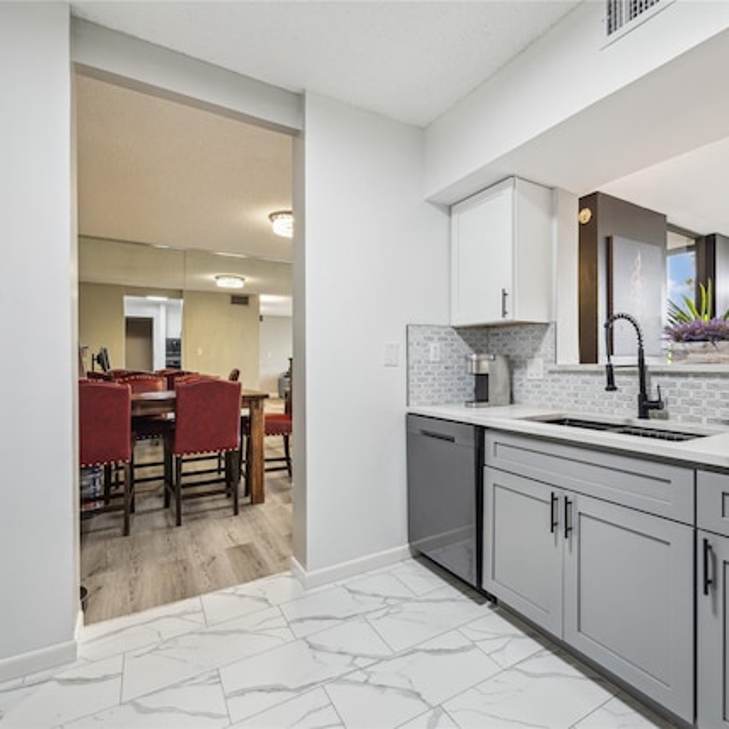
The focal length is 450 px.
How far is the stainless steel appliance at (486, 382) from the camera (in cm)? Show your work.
Edge pixels: (490, 354), (490, 405)
True size ≈ 29.2 cm
Size in the image = 405 - 354 = 51 px
Distance from the camera = focal length * true size / size in the image = 450 * 29.2 / 51 = 257.6 cm
